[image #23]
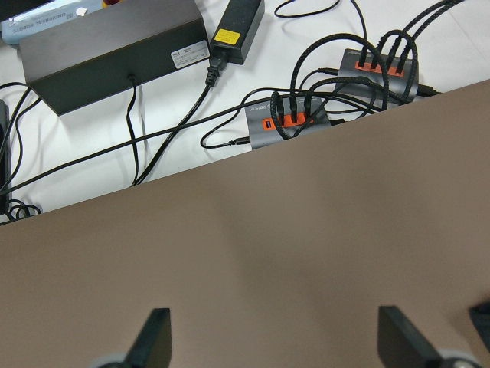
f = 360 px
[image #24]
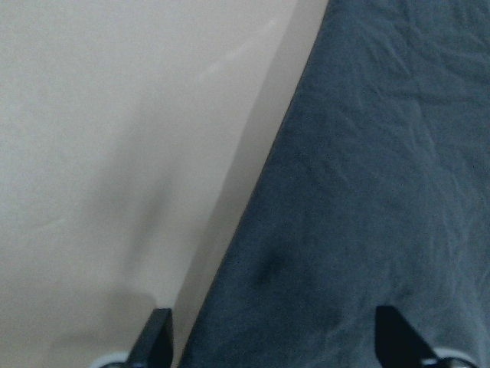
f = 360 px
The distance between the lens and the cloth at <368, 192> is 19.3cm.
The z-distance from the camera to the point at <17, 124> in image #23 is 44.0cm.
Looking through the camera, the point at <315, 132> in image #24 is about 18.1cm away.
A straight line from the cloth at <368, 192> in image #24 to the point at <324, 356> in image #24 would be 8.7cm long.
